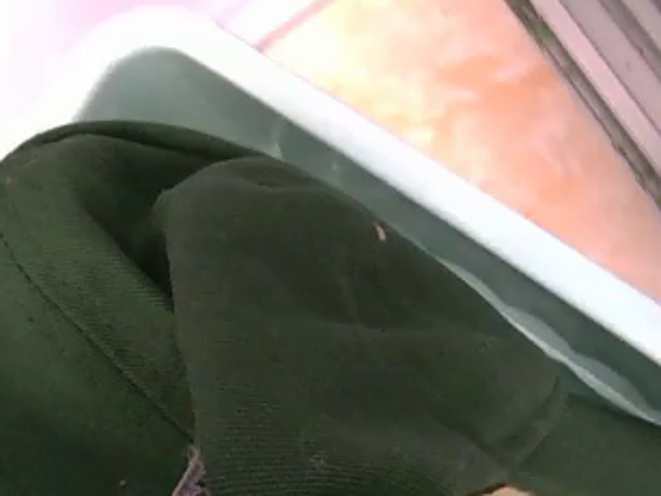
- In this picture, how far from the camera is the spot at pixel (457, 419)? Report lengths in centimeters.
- 13.6cm.
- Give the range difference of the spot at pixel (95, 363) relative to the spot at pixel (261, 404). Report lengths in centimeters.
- 3.3cm.
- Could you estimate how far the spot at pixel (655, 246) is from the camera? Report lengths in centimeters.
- 34.6cm.
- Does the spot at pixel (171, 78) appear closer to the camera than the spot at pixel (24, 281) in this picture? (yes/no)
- No.
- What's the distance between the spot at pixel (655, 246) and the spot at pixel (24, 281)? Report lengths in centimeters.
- 27.2cm.
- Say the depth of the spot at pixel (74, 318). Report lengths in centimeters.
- 14.2cm.
